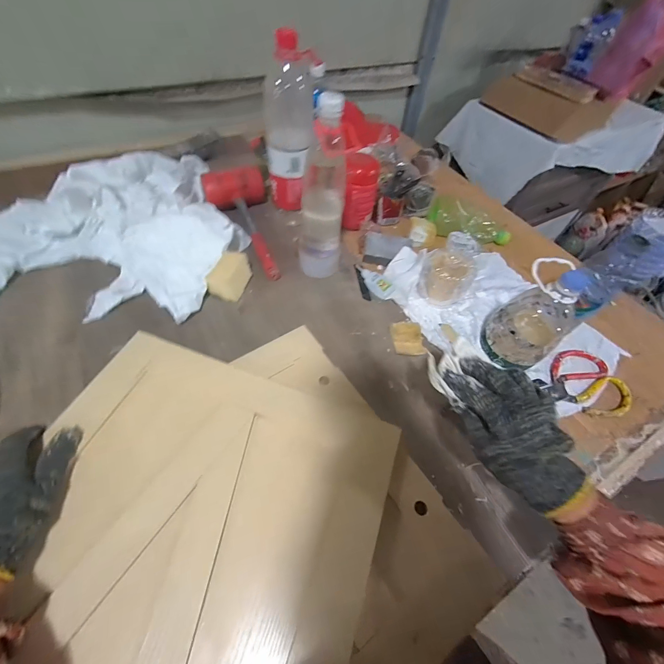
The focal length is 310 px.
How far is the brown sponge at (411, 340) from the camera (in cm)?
52.6
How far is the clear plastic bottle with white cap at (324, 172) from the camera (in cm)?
50.1
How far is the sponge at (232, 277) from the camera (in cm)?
56.4
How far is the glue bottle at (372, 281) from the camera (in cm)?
60.5
